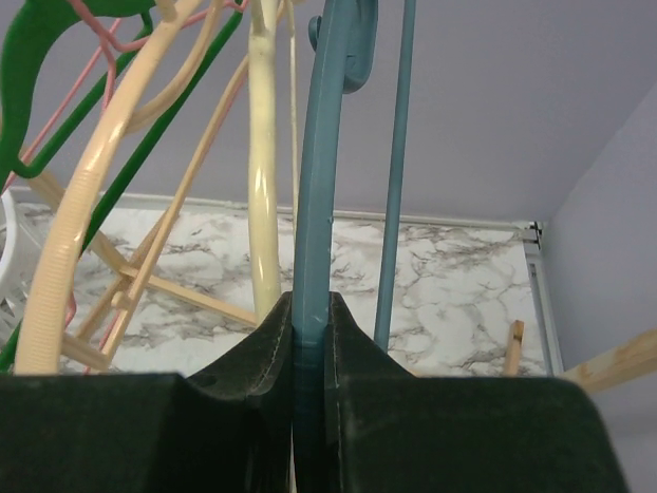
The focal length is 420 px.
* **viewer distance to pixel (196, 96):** 22.6 inches
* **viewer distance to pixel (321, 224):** 4.6 inches
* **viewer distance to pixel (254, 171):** 6.5 inches
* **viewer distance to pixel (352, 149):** 24.9 inches
